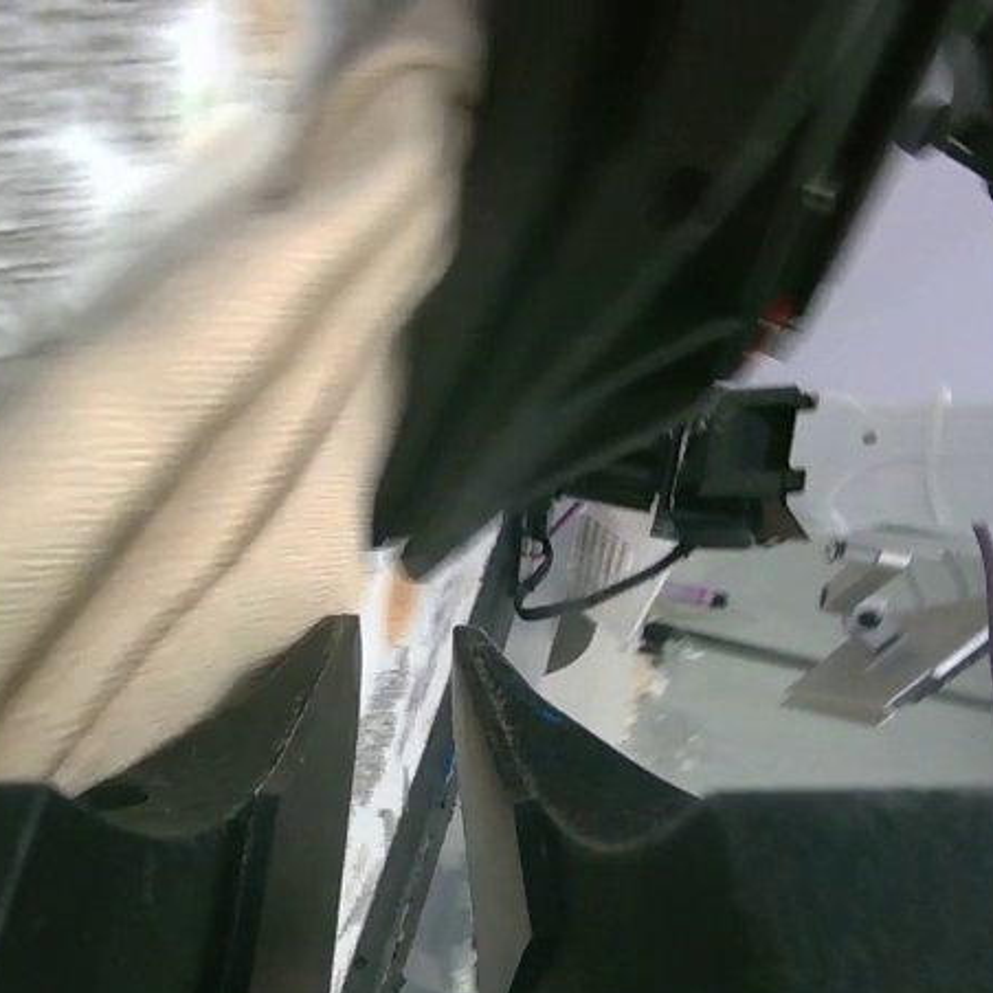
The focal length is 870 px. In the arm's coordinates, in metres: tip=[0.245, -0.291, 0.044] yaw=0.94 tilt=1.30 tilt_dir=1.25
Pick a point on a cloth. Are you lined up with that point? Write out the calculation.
Cloth: at (150, 526)
Where the gripper would land, going straight down: (270, 613)
Gap right in the image ≈ -0.045 m
Gap up in the image ≈ 0.048 m
Image right, in the arm's axes = (cos(yaw), sin(yaw)) = (cos(0.94), sin(0.94)) = (0.590, 0.808)
Image up, in the arm's axes = (-sin(yaw), cos(yaw)) = (-0.808, 0.590)
Move = gap right * image right + gap up * image up = -0.045 * (0.590, 0.808) + 0.048 * (-0.808, 0.590) = (-0.065, -0.008) m
Target = tip + move = (0.245, -0.291) + (-0.065, -0.008) = (0.180, -0.299) m
Distance to move = sqrt((-0.065)^2 + (-0.008)^2) = 0.065 m
Lined up (within 0.02 m)? 0.065 >= 0.02, so no
